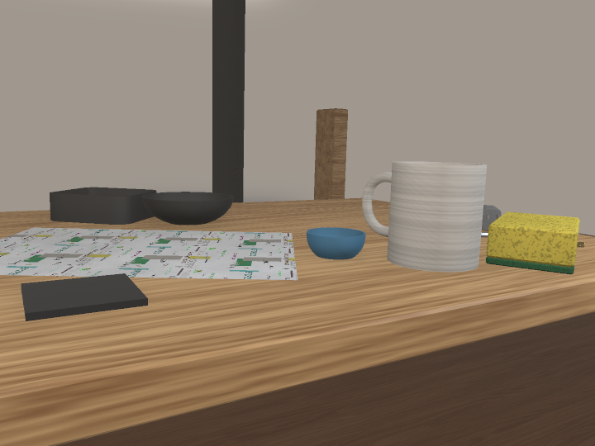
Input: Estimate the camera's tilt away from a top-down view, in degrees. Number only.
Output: 81
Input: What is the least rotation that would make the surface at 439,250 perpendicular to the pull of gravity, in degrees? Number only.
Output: 90
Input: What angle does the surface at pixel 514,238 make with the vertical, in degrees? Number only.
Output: 0
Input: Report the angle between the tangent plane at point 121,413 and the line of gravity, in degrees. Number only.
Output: 0
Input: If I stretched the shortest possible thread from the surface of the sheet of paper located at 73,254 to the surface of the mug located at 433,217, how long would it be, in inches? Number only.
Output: 3.0
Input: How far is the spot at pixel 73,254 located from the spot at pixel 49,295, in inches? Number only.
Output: 5.6
